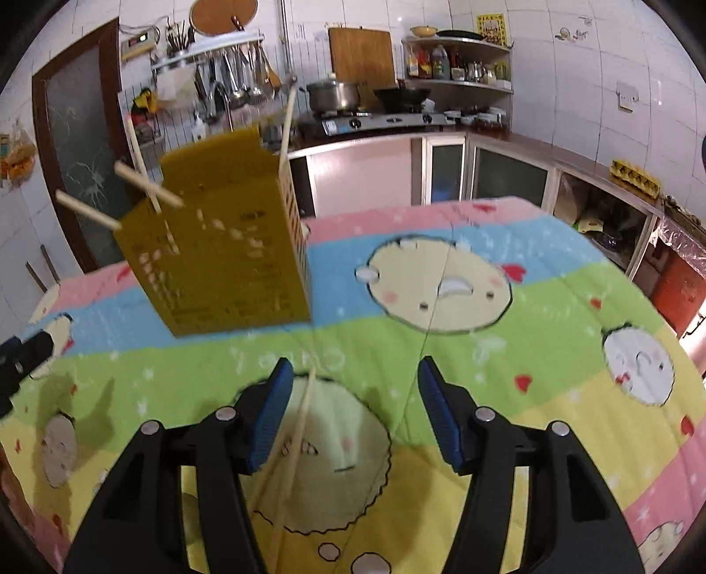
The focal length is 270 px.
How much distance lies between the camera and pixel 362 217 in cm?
35.8

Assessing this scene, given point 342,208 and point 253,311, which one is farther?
point 342,208

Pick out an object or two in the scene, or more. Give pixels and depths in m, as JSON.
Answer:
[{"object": "loose chopstick", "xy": [296, 447], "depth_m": 0.149}, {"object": "colourful cloth", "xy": [486, 353], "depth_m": 0.184}]

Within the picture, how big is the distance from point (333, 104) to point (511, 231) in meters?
1.09

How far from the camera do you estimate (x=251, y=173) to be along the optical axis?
21.9 centimetres

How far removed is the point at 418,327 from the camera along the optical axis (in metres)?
0.21

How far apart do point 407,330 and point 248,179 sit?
0.20 m

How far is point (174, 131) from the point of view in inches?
39.87

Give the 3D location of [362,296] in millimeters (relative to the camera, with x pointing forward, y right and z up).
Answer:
(251, 7, -6)

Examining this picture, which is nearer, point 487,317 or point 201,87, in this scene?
point 487,317

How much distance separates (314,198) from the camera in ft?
3.52

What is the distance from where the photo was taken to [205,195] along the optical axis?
0.515ft

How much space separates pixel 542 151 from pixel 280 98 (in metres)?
1.38

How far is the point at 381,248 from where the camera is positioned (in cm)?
29.9

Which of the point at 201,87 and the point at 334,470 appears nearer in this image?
the point at 334,470

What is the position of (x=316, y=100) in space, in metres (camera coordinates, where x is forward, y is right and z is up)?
(1.031, -0.173, 0.880)

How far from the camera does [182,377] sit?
19.2 centimetres

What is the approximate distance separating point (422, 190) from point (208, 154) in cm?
128.4
